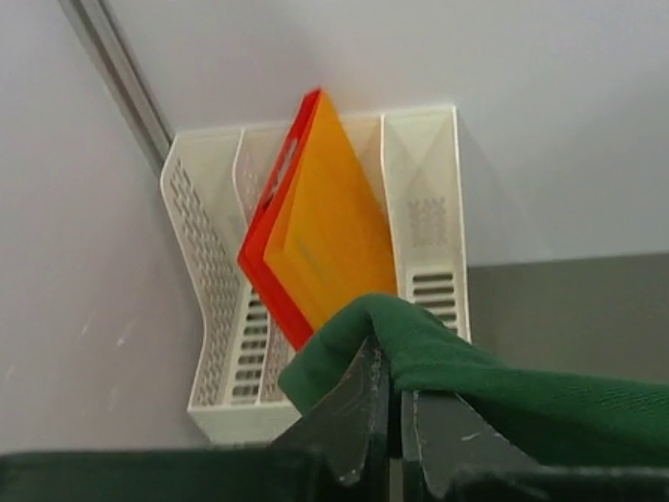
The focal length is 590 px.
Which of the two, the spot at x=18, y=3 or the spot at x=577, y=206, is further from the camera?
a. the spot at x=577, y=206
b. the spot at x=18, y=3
a.

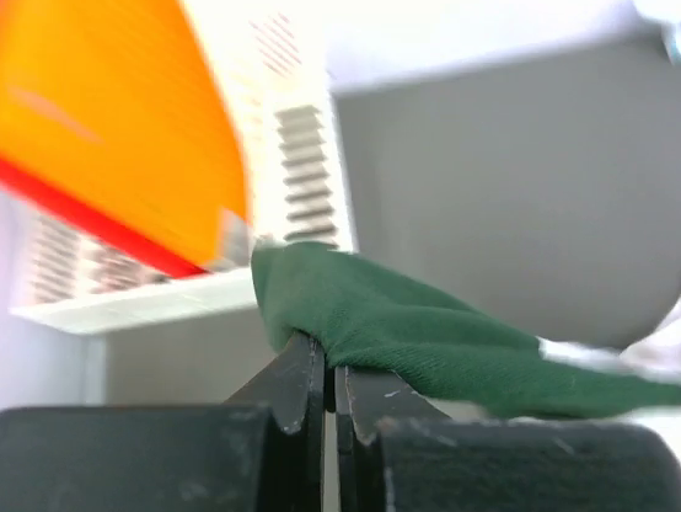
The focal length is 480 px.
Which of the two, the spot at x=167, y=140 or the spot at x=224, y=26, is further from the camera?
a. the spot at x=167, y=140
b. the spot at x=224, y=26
b.

